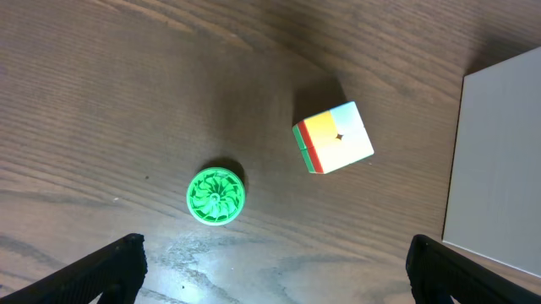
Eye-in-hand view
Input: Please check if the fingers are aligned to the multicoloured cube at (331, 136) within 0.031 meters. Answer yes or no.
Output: No.
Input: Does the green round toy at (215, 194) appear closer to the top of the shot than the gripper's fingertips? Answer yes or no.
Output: Yes.
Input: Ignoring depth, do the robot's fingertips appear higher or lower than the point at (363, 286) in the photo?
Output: Higher.
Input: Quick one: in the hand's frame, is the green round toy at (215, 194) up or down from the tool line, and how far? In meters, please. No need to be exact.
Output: Down 0.07 meters.
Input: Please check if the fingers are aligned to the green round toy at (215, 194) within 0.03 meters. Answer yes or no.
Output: No.
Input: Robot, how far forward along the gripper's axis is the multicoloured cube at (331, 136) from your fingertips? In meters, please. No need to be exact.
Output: 0.14 meters.
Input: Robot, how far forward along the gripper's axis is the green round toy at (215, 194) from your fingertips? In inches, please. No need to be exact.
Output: 5 inches.
